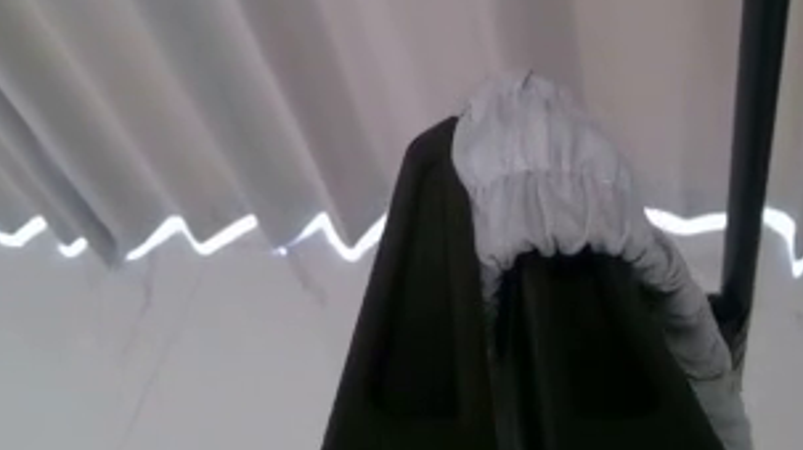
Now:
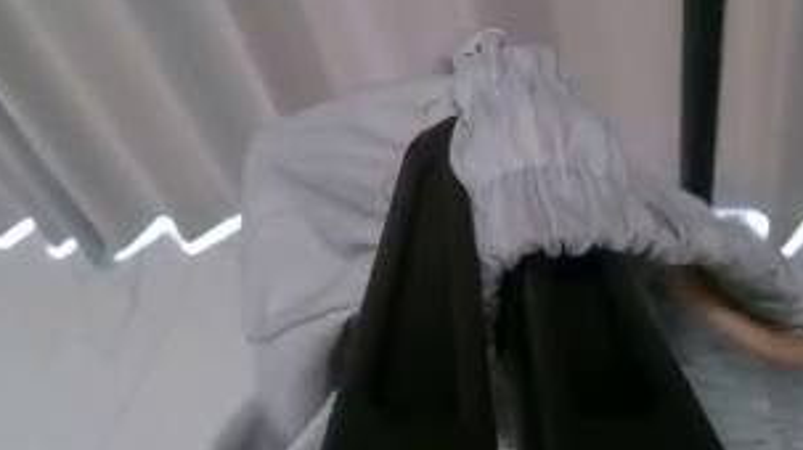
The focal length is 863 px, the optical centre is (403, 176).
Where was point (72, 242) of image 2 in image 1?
[83, 241]
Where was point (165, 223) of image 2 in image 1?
[176, 223]
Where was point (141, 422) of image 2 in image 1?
[156, 424]
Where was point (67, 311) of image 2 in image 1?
[79, 311]
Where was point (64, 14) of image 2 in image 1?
[76, 14]
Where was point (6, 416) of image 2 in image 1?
[20, 418]
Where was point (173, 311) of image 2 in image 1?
[186, 311]
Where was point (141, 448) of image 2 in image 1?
out of view
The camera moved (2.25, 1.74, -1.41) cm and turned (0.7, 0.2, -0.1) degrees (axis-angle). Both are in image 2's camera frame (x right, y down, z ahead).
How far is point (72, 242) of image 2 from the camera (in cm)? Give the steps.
In image 1: (83, 241)
Lens distortion: small
Without the rotation = (83, 241) rotated by (-0.7, -0.2, 0.1) degrees = (79, 251)
Disparity in y = 251 - 242 = 9 px, too small to triangulate
Depth by eye ≈ 175.5 cm
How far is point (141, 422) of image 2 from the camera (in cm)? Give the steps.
In image 1: (156, 424)
Lens distortion: small
Without the rotation = (156, 424) rotated by (-0.7, -0.2, 0.1) degrees = (151, 435)
Disparity in y = 435 - 422 = 13 px
Pixels from centre = 435 - 176 = 259 px
Depth = (focal length × move down - pixels from centre × move ahead) / disparity = (863 × 1.74 - 259 × (-1.41)) / 13 = (1501.62 - (-365.19)) / 13 = 1866.81 / 13 = 143.6 cm
